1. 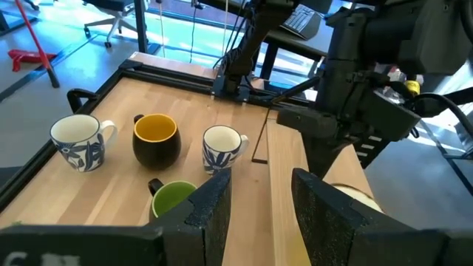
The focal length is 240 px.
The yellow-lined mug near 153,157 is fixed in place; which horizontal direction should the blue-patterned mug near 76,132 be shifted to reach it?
right
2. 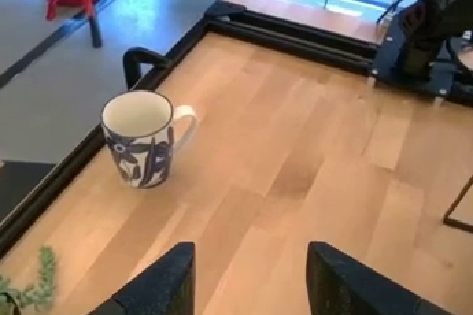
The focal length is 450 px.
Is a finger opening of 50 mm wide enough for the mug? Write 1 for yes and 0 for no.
0
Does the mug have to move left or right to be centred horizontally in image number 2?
right
